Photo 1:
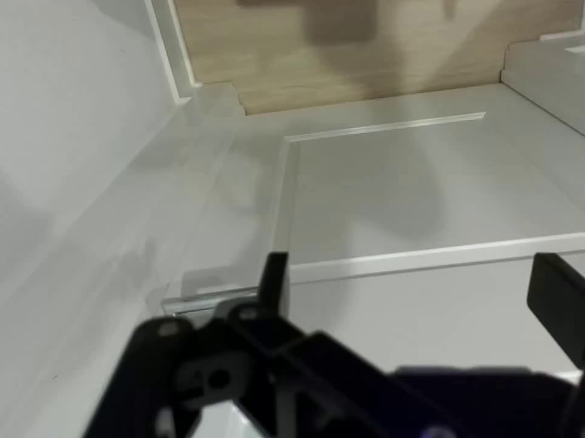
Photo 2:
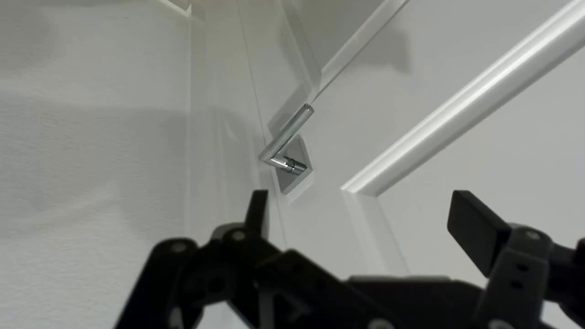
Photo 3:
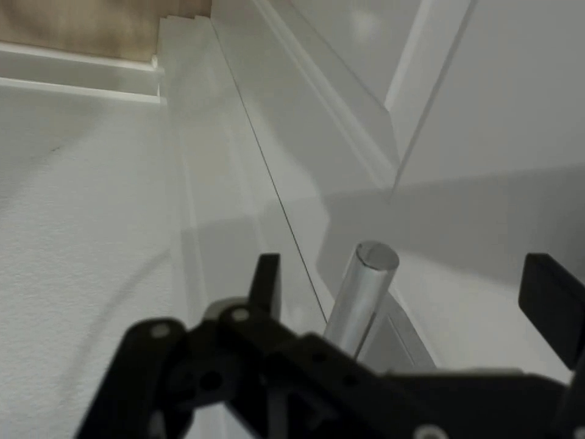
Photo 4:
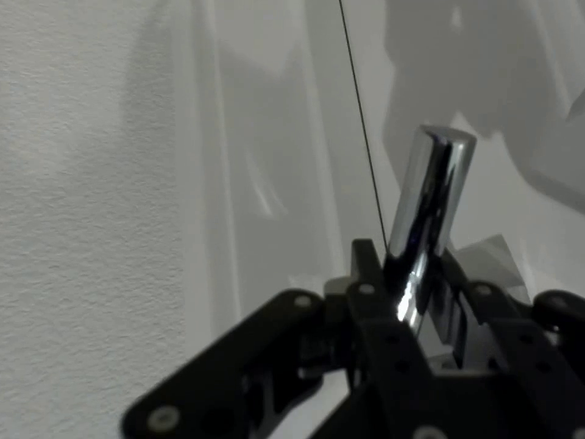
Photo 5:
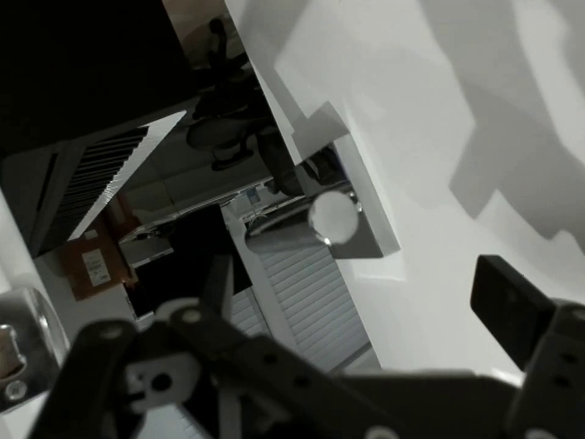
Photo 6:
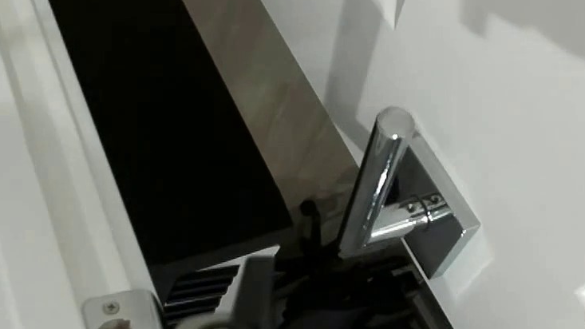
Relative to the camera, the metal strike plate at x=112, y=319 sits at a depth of thirteen inches.
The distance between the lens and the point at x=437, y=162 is fourteen inches.
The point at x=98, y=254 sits fourteen inches from the camera.
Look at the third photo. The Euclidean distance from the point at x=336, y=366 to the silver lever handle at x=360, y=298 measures four inches.
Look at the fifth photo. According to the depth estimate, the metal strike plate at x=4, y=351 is eight inches from the camera.
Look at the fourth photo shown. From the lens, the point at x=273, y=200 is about ten inches away.
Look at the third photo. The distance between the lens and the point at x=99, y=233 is twenty-three inches.
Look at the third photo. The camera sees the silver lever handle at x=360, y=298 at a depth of seven inches.
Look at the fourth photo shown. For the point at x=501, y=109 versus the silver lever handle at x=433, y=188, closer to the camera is the silver lever handle at x=433, y=188.
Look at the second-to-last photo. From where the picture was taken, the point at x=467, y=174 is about seven inches away.
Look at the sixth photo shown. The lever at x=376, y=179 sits twelve inches from the camera.
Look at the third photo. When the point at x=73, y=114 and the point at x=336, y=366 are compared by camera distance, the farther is the point at x=73, y=114.
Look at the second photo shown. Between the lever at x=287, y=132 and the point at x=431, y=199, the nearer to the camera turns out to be the point at x=431, y=199.
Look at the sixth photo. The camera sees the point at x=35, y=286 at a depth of twelve inches.
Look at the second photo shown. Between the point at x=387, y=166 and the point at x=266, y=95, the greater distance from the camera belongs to the point at x=266, y=95.
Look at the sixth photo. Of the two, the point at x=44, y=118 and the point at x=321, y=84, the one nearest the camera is the point at x=44, y=118.
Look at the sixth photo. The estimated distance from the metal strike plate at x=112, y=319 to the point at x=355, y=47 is nine inches.
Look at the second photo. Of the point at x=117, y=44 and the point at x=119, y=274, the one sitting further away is the point at x=117, y=44.
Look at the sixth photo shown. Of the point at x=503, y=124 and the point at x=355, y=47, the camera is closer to the point at x=503, y=124.
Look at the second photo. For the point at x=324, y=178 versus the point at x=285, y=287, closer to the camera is the point at x=285, y=287.
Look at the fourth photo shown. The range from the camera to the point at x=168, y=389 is four inches.
